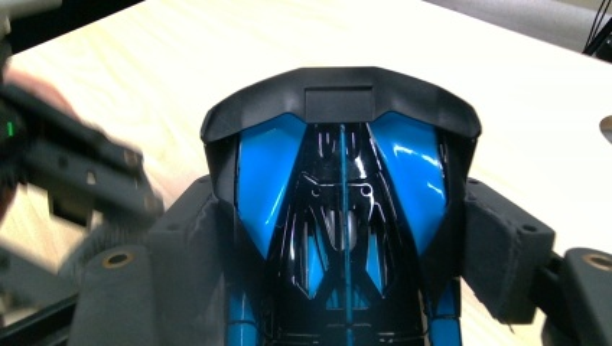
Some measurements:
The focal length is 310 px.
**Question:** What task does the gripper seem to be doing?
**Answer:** Grasping a glossy blue-and-black object

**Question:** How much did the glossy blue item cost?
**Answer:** The photo can't show what it cost, so I can't tell.

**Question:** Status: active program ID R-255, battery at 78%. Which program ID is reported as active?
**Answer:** R-255

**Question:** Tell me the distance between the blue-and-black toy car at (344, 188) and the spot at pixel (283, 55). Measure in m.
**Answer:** Around 0.292 m, point to point.

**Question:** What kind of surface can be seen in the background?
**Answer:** It is a pale, light-wood tabletop.

